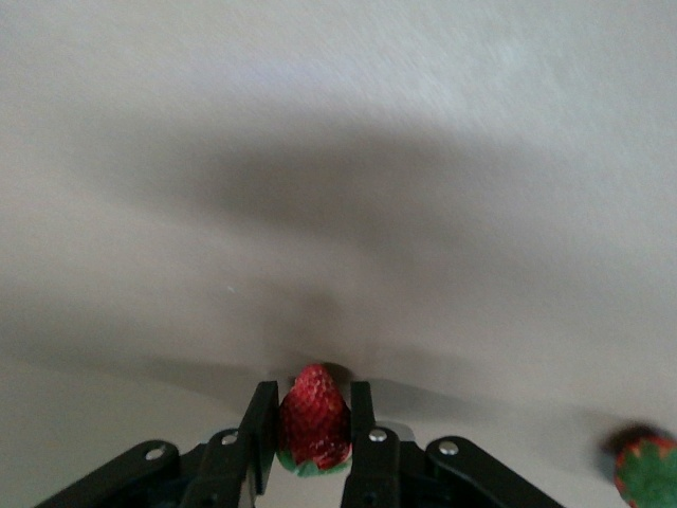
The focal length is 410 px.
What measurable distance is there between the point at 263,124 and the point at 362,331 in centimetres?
8.4

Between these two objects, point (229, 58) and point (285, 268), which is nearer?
point (229, 58)

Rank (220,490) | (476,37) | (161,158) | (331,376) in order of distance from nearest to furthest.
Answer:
1. (220,490)
2. (476,37)
3. (161,158)
4. (331,376)

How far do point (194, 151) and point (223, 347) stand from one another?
78 millimetres

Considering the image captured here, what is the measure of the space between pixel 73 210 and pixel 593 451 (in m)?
0.228

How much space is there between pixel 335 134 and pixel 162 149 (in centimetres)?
6.2

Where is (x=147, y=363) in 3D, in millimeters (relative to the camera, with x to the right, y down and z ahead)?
(-83, 46, 175)

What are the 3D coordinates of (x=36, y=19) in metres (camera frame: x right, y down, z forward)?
(-0.101, -0.078, 0.134)

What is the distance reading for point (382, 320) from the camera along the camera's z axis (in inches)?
6.17

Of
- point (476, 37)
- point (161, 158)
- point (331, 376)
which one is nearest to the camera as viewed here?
point (476, 37)

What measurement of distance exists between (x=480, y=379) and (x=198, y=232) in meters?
0.123

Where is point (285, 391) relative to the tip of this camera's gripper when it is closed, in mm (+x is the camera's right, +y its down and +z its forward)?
(-13, -3, 7)

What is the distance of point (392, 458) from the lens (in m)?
0.106

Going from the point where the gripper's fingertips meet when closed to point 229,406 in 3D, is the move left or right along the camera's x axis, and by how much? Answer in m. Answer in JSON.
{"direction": "left", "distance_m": 0.038}

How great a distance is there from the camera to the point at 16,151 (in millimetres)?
150

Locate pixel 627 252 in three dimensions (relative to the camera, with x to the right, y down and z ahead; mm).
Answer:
(99, -1, 139)

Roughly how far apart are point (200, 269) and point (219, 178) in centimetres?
3.7

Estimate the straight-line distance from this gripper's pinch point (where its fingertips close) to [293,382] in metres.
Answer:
0.013

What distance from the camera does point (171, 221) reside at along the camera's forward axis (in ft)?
0.503

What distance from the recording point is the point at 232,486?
0.090 m

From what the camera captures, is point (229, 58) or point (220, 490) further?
point (229, 58)

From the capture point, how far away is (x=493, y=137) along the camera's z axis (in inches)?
5.21

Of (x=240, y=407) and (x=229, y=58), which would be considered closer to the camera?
(x=229, y=58)

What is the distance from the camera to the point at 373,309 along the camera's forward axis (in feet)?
0.511

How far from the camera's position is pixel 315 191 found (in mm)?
145

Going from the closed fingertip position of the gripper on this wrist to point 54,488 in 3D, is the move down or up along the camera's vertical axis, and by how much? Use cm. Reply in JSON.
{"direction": "down", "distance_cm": 5.6}

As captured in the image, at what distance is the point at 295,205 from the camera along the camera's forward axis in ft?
0.482
